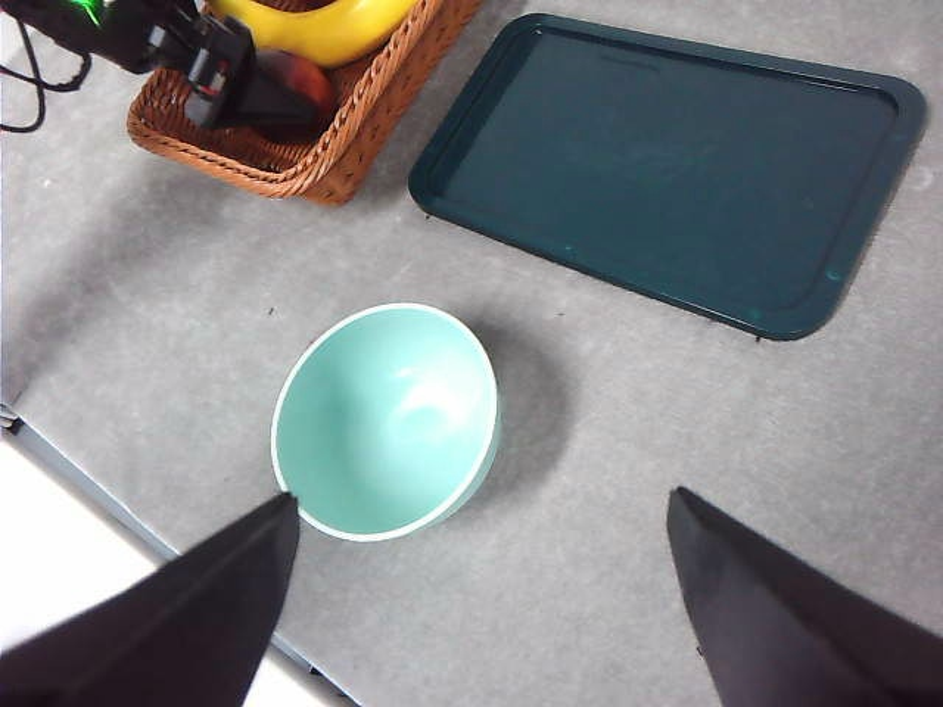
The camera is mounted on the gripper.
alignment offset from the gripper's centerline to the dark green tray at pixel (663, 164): Right: 105 millimeters and up: 34 millimeters
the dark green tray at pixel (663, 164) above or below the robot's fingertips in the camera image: Above
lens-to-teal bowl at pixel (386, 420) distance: 373 millimeters
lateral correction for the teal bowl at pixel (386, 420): Left
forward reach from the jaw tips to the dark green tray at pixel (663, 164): 297 millimeters
